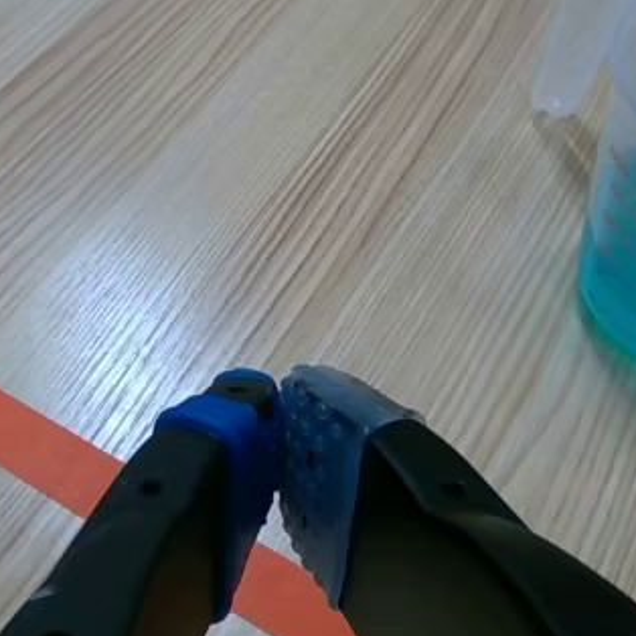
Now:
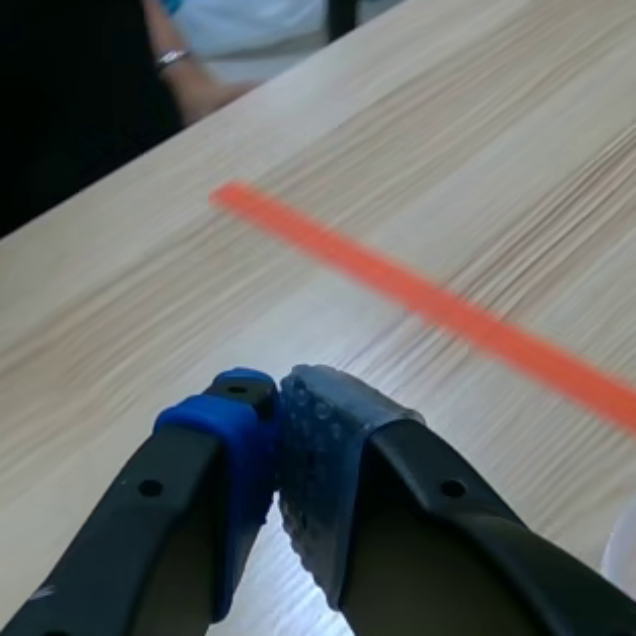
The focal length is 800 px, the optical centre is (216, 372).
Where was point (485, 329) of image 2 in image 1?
hidden
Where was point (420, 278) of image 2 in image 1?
[60, 428]
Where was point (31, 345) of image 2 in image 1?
out of view
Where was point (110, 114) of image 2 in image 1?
out of view
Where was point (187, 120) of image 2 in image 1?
out of view
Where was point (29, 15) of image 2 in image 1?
out of view
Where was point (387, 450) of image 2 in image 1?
on the gripper
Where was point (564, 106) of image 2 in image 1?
[253, 82]
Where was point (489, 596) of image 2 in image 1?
on the gripper
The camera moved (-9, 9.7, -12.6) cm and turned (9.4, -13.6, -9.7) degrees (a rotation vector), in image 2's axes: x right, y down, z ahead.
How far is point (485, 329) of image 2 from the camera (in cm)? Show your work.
Same point in image 1: hidden, so can't triangulate
Depth ≈ 34.2 cm
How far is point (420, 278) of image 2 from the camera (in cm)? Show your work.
Same point in image 1: (60, 428)
Lens distortion: small
With the camera's turn undone = (60, 428) rotated by (-9.4, 13.6, 9.7) degrees = (232, 549)
Parallax in y = 549 − 278 = 271 px
Pixels from centre = 549 − 372 = 177 px
Depth = (focal length × move down − pixels from centre × move ahead) / parallax = (800 × 9.7 − 177 × (-12.6)) / 271 = (7760 − (-2230.2)) / 271 = 9990.2 / 271 = 36.9 cm
